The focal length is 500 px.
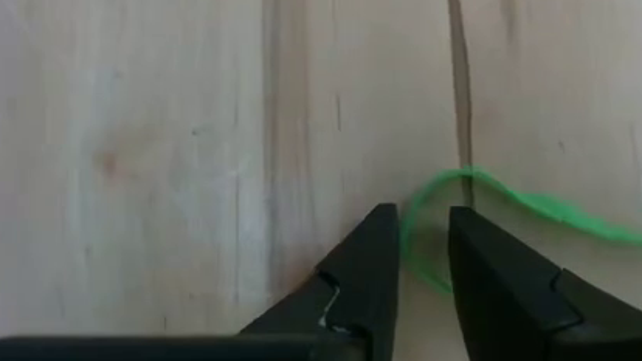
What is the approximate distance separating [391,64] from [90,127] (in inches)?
2.64

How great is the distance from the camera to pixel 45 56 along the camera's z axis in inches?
4.67

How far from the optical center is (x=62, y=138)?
11.7 cm

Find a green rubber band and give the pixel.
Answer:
(591, 240)

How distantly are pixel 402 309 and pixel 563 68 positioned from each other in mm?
64

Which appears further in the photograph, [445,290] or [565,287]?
[445,290]

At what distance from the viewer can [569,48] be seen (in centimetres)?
10.6

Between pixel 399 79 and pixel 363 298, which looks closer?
pixel 363 298

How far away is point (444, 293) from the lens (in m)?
0.106

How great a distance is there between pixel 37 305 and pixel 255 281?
45 mm

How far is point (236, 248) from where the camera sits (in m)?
0.111

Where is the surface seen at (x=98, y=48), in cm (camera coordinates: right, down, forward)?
(-4.9, -3.0, 11.7)

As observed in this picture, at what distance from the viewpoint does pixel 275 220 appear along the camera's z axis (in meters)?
0.111

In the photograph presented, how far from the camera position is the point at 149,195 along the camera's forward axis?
0.114m

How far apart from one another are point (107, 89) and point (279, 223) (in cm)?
4.8

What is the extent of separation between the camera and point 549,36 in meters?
0.107

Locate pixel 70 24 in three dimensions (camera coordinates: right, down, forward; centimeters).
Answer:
(-5.6, -3.5, 11.9)

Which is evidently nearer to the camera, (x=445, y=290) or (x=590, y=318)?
(x=590, y=318)
